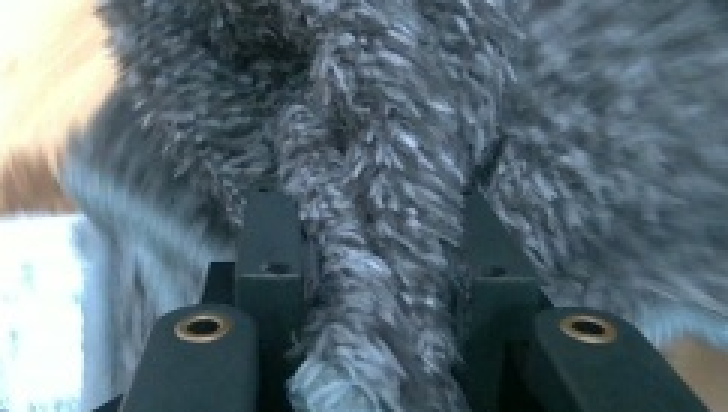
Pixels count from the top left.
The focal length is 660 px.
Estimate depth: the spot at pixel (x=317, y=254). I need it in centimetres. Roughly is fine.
9 cm

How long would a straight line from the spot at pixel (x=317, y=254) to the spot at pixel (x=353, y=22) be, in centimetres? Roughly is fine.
4 cm

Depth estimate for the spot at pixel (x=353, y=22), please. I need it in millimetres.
101 mm

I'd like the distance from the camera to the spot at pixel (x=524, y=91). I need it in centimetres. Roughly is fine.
12 cm

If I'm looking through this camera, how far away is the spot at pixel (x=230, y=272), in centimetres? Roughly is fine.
10 cm

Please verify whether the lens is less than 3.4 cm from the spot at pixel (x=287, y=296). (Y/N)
N

